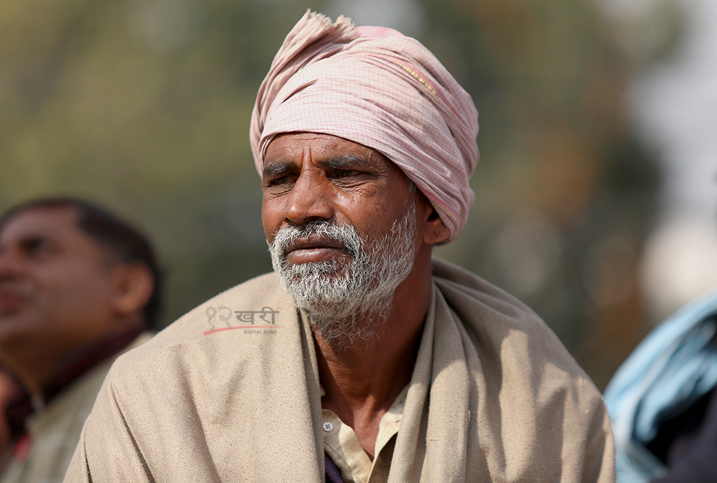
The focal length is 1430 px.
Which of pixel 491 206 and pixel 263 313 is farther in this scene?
pixel 491 206

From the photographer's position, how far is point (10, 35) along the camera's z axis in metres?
31.9

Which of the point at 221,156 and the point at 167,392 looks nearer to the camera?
the point at 167,392

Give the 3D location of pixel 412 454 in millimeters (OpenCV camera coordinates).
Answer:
(186, 729, 4891)

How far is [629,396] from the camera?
8.02 m

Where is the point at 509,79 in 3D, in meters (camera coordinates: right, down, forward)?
(3.74, -4.02, 35.47)

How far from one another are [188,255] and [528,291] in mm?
6203

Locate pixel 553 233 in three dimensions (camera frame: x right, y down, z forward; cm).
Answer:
(389, -16, 2853)

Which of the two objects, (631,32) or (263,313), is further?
(631,32)

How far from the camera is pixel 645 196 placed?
25531 mm

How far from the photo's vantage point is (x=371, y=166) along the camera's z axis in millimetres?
5195

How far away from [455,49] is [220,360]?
109 feet

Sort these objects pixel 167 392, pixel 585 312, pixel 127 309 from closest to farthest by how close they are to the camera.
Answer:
pixel 167 392
pixel 127 309
pixel 585 312

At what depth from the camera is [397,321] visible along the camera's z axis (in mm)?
5566

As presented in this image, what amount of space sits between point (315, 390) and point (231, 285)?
22.0 m

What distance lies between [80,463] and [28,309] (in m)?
2.76

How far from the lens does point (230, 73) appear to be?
33.4m

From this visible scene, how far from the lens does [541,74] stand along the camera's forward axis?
3566cm

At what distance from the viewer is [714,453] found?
641 centimetres

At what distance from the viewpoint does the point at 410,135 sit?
536 cm

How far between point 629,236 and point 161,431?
70.5 ft

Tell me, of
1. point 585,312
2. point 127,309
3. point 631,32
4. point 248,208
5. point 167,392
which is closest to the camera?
point 167,392

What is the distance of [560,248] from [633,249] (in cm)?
130
